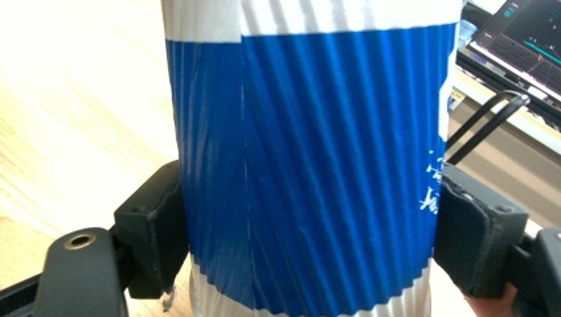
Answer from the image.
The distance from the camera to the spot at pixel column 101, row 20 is 28.5 cm.
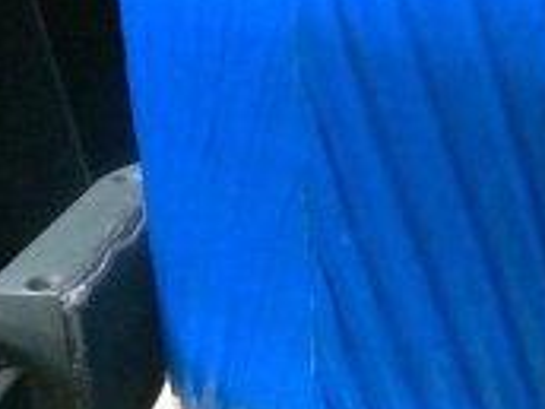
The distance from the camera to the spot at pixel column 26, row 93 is 120.2 cm.
